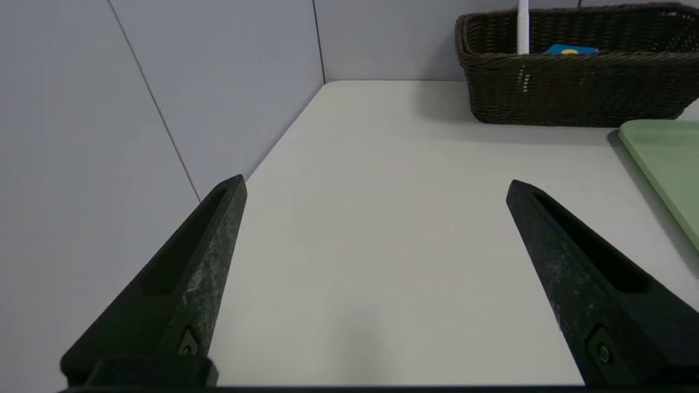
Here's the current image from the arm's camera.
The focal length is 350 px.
Is distance camera to the white table seen at x=383, y=245 smaller than 14 centimetres?
a) Yes
b) No
Answer: b
Need the farther of the spot at x=348, y=65 and the spot at x=232, y=286 from the camera.
a) the spot at x=232, y=286
b) the spot at x=348, y=65
Answer: b
What distance is the spot at x=596, y=140 from the camera at?
a) 41.8 centimetres
b) 68.8 centimetres
Answer: a
Which one is deeper in the image, the spot at x=451, y=357 or the spot at x=322, y=208?
a) the spot at x=322, y=208
b) the spot at x=451, y=357
Answer: a
Find the real distance, not the image one, between the spot at x=596, y=140 and the white table seen at x=383, y=245.
a) 30.5 centimetres
b) 15.0 centimetres
Answer: a
Camera distance of the spot at x=46, y=165?
a) 21.0 centimetres
b) 11.8 centimetres
Answer: a
